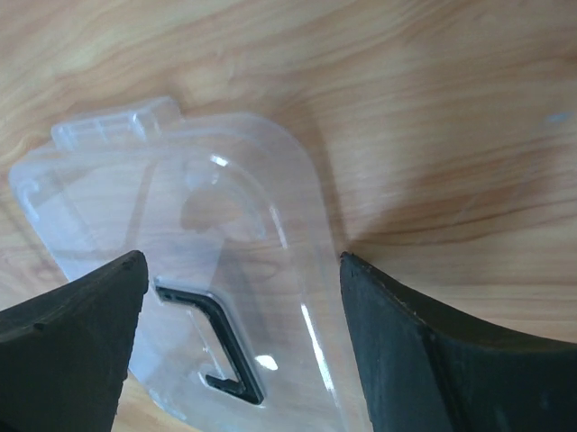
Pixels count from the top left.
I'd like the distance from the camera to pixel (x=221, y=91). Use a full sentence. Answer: Measured from the camera, pixel (x=221, y=91) is 0.132 m away.
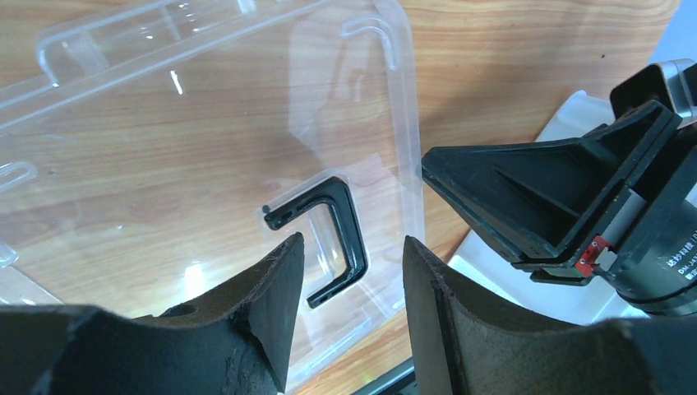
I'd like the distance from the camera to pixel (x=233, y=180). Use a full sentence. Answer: Measured from the camera, pixel (x=233, y=180) is 0.157 m away.
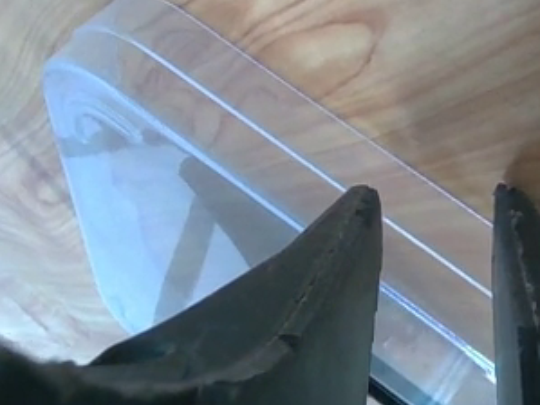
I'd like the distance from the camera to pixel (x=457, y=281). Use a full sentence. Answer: Measured from the camera, pixel (x=457, y=281) is 0.174 m away.
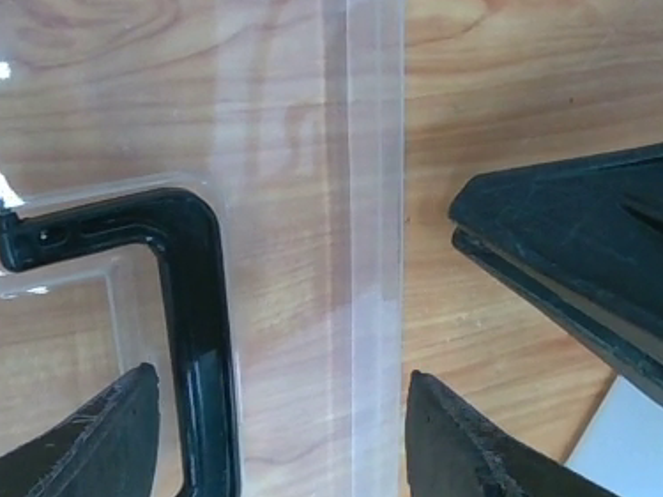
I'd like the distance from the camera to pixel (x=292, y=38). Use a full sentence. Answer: Measured from the camera, pixel (x=292, y=38) is 0.171 m away.
